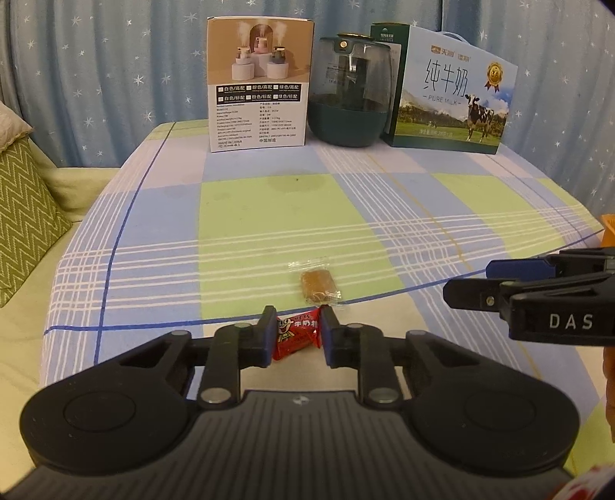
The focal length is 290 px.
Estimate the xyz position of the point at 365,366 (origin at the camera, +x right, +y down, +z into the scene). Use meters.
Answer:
(0.018, 0.034, 0.073)

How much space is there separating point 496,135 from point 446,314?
1.531 feet

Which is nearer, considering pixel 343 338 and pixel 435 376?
pixel 435 376

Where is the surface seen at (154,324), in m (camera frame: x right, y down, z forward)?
(-0.095, 0.053, 0.166)

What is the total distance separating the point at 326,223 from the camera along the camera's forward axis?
0.843 feet

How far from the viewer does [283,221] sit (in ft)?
0.833

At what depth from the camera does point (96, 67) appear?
593mm

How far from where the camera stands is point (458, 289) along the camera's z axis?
156 millimetres

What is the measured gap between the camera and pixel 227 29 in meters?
0.262

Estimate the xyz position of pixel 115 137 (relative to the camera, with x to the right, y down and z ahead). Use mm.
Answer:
(-612, -351, 762)

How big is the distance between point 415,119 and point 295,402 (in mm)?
448

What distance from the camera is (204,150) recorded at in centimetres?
36.3

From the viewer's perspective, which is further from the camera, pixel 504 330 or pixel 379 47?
pixel 379 47

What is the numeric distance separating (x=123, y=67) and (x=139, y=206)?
66.7 cm

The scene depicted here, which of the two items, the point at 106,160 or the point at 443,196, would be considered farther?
the point at 106,160

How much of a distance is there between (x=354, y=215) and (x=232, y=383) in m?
0.223

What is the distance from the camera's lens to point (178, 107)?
680 mm

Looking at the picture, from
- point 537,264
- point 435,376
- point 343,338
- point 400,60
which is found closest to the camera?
point 435,376

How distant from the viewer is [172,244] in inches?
8.75

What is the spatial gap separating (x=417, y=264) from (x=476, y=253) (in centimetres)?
7.3

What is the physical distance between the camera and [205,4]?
0.487 m

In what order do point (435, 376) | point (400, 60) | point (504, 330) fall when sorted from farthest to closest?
point (400, 60) > point (504, 330) > point (435, 376)

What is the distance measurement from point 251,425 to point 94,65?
3.321 ft
